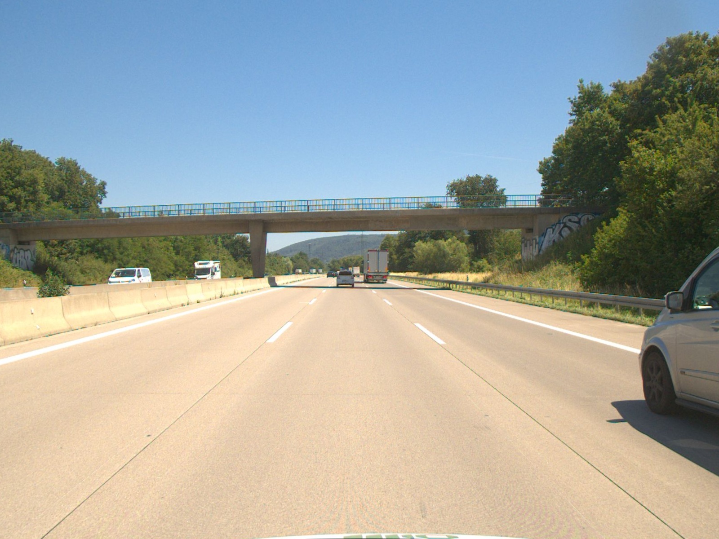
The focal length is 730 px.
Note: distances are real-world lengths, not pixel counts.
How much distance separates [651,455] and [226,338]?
454 inches

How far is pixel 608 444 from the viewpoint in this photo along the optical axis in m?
6.53

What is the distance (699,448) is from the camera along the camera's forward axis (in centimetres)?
639

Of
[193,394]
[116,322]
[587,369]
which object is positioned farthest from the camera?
[116,322]

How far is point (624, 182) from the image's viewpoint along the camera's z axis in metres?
32.1

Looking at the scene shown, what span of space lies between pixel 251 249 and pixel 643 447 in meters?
61.6

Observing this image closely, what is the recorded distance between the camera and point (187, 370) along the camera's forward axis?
36.4ft

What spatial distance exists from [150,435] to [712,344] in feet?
17.8

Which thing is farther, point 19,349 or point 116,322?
point 116,322

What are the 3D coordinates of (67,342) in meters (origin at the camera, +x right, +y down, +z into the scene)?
(-6.13, 1.46, 15.27)

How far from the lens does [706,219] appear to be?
27.7 m

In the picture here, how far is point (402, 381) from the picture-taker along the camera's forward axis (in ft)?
33.4

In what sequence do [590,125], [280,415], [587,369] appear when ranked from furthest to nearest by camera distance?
[590,125]
[587,369]
[280,415]

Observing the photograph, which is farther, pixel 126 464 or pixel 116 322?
pixel 116 322

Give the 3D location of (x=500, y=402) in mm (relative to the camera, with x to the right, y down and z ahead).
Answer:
(1650, 1487, 8513)

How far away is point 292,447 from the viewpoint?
627cm

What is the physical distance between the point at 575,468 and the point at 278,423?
293cm

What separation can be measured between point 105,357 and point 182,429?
6.38 m

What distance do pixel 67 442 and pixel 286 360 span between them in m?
5.99

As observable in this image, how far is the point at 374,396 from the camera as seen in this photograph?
29.5 ft

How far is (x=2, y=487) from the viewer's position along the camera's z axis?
17.0ft

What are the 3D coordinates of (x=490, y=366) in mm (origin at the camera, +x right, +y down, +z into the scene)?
(2121, 1497, 11773)

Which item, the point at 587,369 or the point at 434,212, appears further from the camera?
the point at 434,212
